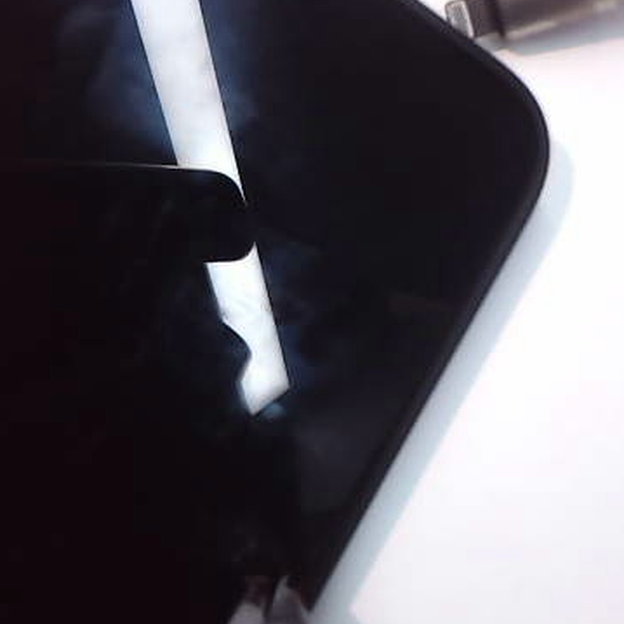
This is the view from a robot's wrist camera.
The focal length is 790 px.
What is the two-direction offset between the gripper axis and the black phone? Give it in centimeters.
left 2.2 / up 2.0
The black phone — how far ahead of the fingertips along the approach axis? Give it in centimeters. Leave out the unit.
2.7
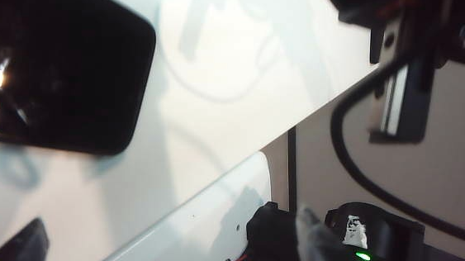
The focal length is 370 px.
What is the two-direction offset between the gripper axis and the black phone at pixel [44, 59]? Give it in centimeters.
left 6.3 / up 0.6
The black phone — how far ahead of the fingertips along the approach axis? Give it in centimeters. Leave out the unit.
8.2
